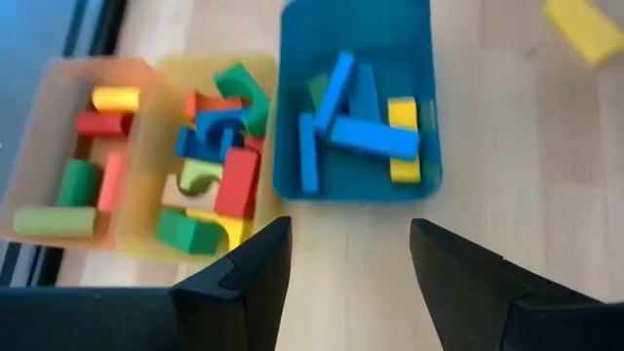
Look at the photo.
How far does the camera sit from the spot at pixel (152,74)?
about 29.9 cm
With the spot at pixel (505,58) as zero, what's the depth of the spot at pixel (260,40)?
about 6.2 cm
What's the depth of the orange tray seen at (39,116) in this frame?
about 31.8 cm
I want to know how far the teal tray seen at (292,97) is from the camera.
about 28.6 cm
please estimate depth for the yellow tray seen at (146,239)
about 29.1 cm
Estimate the camera's range to the spot at pixel (460,44).
about 30.8 cm
What's the z-distance of the spot at pixel (327,105) from the camera?
about 28.2 cm
